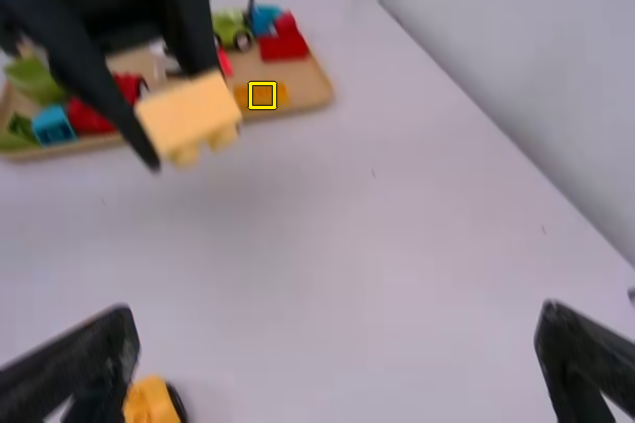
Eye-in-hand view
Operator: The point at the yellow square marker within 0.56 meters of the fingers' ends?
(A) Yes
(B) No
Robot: A
